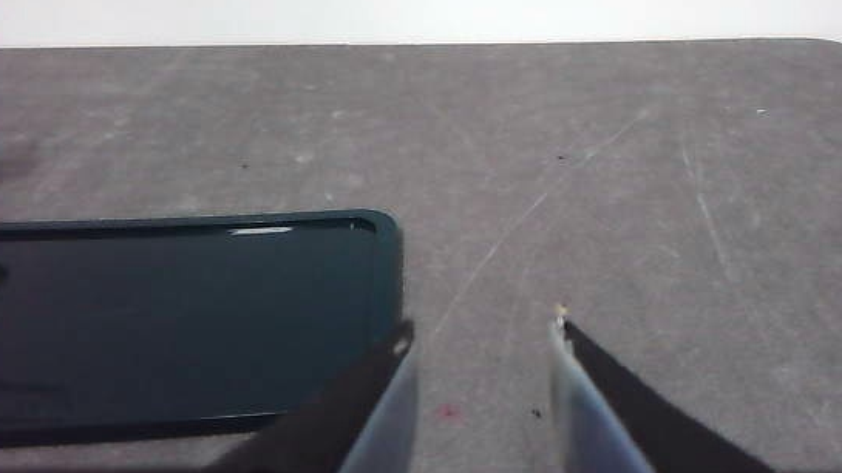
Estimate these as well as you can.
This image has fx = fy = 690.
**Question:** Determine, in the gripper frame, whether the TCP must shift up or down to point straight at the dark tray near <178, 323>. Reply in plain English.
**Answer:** It's down in the gripper's frame.

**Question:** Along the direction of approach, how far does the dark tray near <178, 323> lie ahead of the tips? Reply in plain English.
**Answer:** Close to 0.189 meters.

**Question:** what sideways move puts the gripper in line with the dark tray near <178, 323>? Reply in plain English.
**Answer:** Roughly 0.148 meters to the left.

